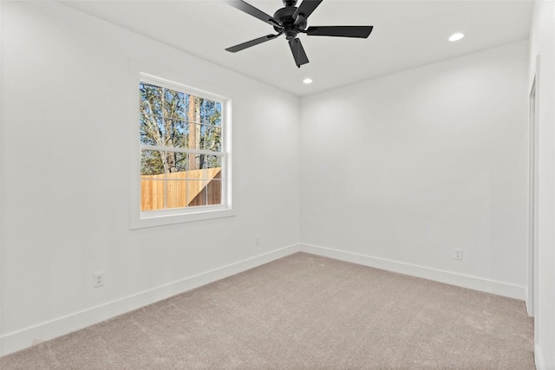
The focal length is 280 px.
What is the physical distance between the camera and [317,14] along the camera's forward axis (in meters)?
2.38

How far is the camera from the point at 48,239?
221cm

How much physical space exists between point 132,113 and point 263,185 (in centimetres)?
197

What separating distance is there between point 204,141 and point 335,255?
8.32 feet

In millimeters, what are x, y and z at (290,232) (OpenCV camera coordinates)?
(219, 775, 4625)

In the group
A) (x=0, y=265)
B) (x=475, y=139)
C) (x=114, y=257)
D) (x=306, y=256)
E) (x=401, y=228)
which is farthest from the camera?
(x=306, y=256)

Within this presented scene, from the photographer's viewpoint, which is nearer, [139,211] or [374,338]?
[374,338]

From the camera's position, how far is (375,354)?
1.99m

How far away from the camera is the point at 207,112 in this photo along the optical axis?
354 cm

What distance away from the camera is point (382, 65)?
3.46 meters

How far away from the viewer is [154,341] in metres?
2.16

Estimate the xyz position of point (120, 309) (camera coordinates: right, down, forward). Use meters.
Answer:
(-1.44, 1.15, 2.62)

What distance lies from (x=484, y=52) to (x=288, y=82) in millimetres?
2305

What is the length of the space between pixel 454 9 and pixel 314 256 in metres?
3.44

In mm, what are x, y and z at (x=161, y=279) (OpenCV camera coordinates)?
(-1197, 977, 2941)

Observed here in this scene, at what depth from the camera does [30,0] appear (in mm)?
2107

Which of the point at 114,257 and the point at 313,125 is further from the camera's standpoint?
the point at 313,125

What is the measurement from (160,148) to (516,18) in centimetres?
351

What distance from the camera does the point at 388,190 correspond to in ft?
12.5

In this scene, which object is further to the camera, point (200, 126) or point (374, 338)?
point (200, 126)

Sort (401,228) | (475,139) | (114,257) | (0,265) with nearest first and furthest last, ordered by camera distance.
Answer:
(0,265), (114,257), (475,139), (401,228)

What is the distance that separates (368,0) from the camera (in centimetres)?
220

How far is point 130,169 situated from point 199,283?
58.3 inches
